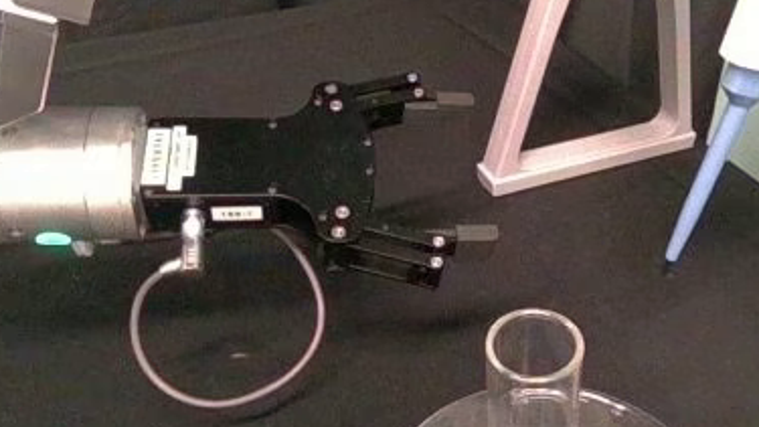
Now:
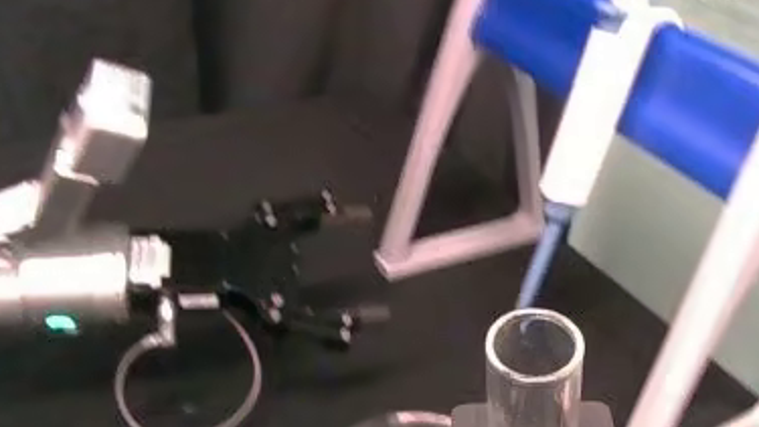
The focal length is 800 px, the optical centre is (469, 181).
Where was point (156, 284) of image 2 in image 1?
[176, 187]
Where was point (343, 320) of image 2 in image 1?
[432, 241]
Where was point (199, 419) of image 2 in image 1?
[247, 373]
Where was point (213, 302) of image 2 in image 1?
[256, 215]
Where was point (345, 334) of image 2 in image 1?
[435, 260]
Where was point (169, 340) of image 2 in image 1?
[194, 266]
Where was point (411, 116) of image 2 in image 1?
[519, 9]
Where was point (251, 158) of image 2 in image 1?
[330, 55]
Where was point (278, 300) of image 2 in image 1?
[343, 212]
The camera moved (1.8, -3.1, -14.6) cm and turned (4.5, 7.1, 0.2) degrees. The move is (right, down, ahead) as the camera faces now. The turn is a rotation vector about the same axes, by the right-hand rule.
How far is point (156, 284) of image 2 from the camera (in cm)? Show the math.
Same point in image 1: (176, 187)
Lens distortion: small
Without the rotation = (176, 187) rotated by (-4.5, -7.1, -0.2) degrees = (56, 253)
Disparity in x = 56 - 156 = -100 px
Pixels from centre = 56 - 469 = -413 px
Depth = (focal length * move right - pixels from centre * move ahead) / disparity = (800 * 1.8 - (-413) * (-14.6)) / (-100) = (1440 - 6029.8) / (-100) = -4589.8 / (-100) = 45.9 cm
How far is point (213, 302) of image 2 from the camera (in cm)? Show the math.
Same point in image 1: (256, 215)
Lens distortion: small
Without the rotation = (256, 215) rotated by (-4.5, -7.1, -0.2) degrees = (144, 282)
Disparity in x = 144 - 213 = -69 px
Pixels from centre = 144 - 469 = -325 px
Depth = (focal length * move right - pixels from centre * move ahead) / disparity = (800 * 1.8 - (-325) * (-14.6)) / (-69) = (1440 - 4745) / (-69) = -3305 / (-69) = 47.9 cm
